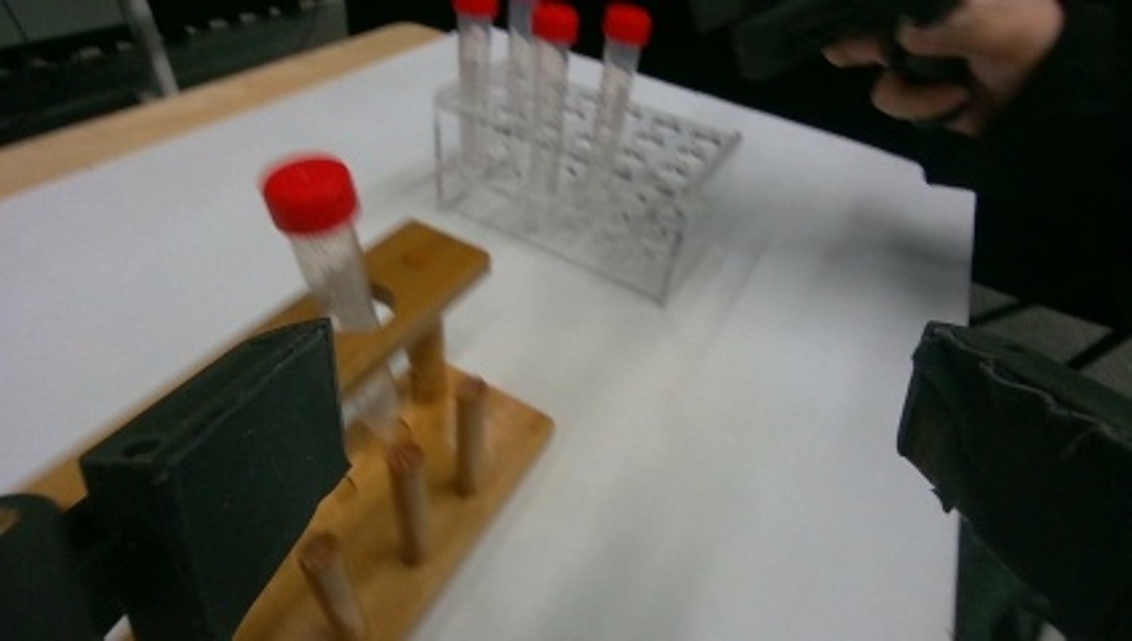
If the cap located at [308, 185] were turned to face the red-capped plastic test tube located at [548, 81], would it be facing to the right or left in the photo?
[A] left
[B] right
B
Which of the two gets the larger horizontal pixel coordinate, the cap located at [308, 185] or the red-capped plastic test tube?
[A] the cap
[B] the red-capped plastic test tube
B
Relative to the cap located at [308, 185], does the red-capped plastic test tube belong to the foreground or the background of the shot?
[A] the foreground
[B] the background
B
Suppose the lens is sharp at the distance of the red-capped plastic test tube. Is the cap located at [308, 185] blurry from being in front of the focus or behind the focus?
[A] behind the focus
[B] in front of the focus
B
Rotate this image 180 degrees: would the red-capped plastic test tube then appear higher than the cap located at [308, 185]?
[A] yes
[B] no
B
